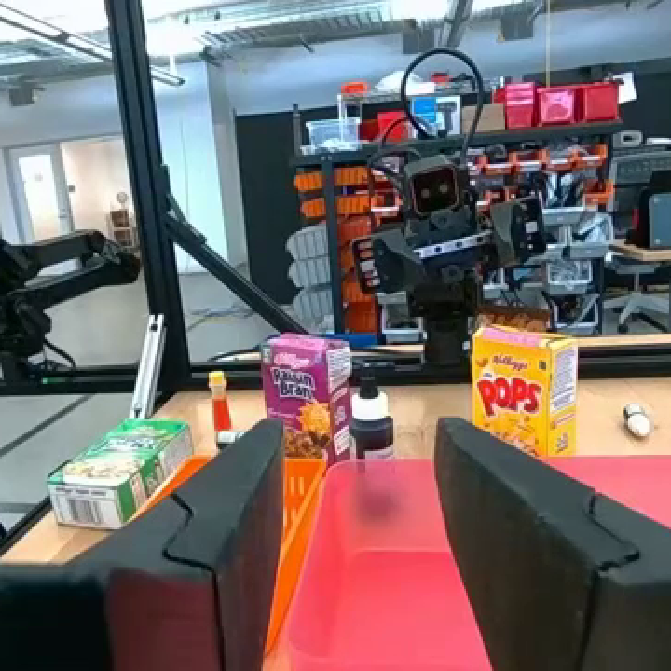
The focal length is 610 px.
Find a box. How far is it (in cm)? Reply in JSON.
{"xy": [103, 483], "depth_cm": 47.5}
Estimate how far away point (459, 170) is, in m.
0.590
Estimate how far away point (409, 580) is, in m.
0.395
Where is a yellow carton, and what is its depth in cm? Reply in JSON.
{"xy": [522, 362], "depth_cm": 47.4}
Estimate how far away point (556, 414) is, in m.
0.470
